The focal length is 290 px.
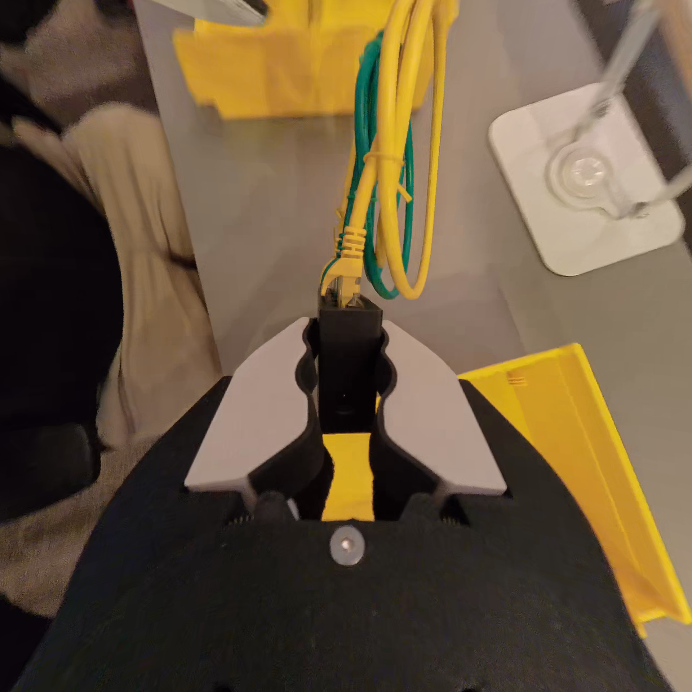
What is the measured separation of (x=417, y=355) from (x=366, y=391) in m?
0.027

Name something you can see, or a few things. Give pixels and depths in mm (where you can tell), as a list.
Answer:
- grey table [262, 209]: 379 mm
- black switch [350, 368]: 114 mm
- cords [393, 168]

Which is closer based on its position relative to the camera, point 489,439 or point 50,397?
point 489,439

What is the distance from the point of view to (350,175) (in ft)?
0.811

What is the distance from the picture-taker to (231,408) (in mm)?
80

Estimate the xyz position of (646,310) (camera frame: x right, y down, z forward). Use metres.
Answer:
(0.351, -0.041, 0.340)

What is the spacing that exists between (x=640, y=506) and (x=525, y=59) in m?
0.531

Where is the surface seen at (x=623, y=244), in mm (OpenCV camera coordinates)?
(332, -122, 347)

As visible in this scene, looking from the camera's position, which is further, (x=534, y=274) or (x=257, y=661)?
(x=534, y=274)

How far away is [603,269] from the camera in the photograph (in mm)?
348

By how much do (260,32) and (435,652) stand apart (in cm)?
44.1

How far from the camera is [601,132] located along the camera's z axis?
363 millimetres

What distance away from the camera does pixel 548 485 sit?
0.063 m

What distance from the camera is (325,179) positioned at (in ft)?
1.246

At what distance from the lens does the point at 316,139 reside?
0.387m

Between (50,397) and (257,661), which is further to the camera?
(50,397)

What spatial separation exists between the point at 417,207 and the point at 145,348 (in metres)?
0.392

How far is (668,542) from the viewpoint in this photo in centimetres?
30.6
